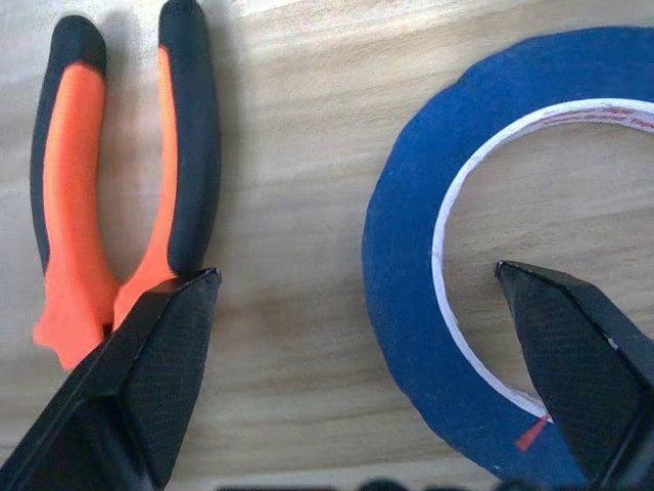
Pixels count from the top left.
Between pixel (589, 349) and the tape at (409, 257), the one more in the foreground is pixel (589, 349).
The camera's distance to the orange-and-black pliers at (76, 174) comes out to 4 inches.
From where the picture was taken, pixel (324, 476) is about 4 inches away.
